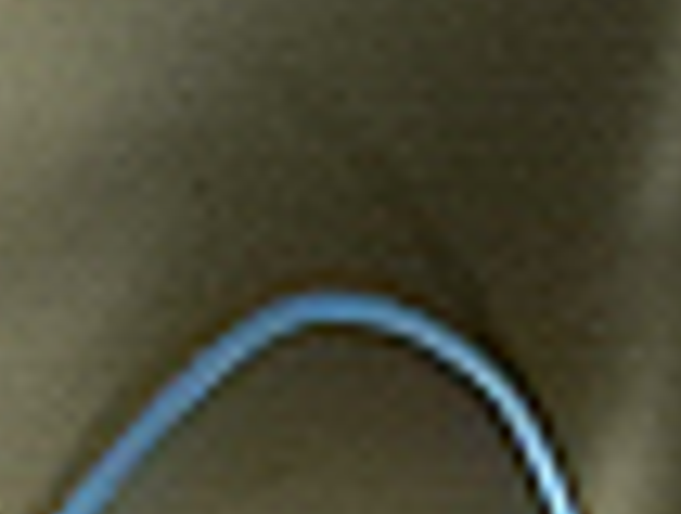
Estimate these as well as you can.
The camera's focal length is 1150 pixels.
### So how far away from us is the spot at pixel <186, 173> in this picture?
0.175m

### Tell me the distance from the viewpoint to the spot at pixel <44, 212>.
0.172m

### How far is the spot at pixel <263, 289> from where the picture was taken?
0.182m

### How far away does the spot at pixel <301, 199> sit from the point where this was shot?
0.180m

### I want to know how far the spot at pixel <366, 83> is from the camera.
0.177m

### Find the distance between the spot at pixel <674, 276> and the spot at pixel <623, 6>.
0.047m

